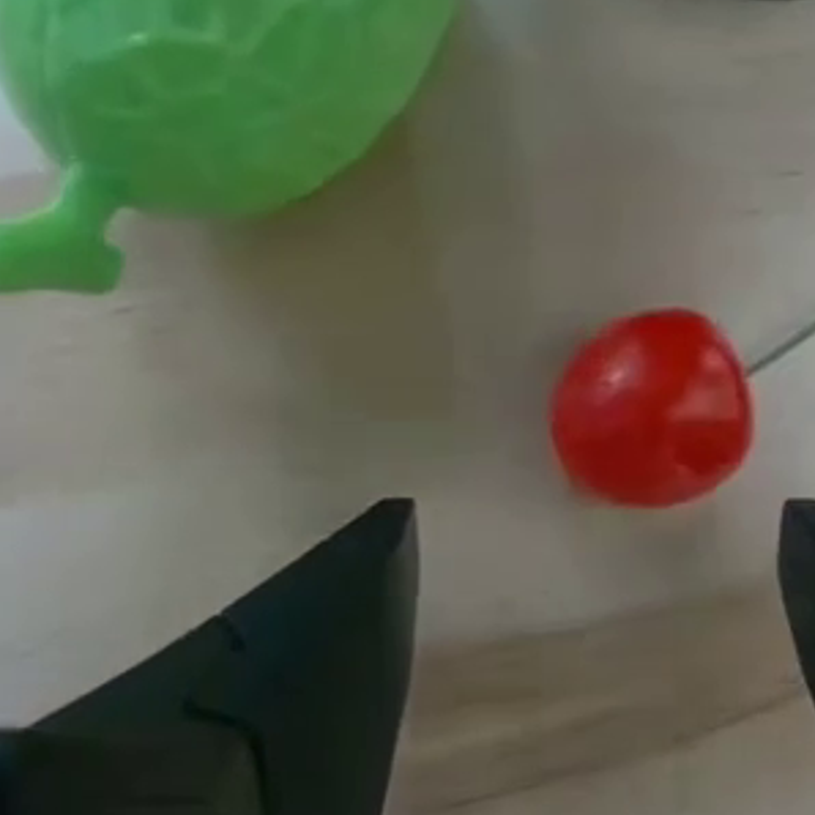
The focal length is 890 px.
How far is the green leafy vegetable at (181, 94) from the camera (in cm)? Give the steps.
Real span ≈ 4.3 cm
Edge pixels: (6, 94), (411, 94)
Apparent span = 411 - 6 = 405 px
Distance = focal length * real span / apparent span = 890 * 4.3 / 405 = 9.4 cm
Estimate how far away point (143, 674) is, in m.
0.064
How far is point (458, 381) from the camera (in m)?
0.125
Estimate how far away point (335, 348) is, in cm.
12.3
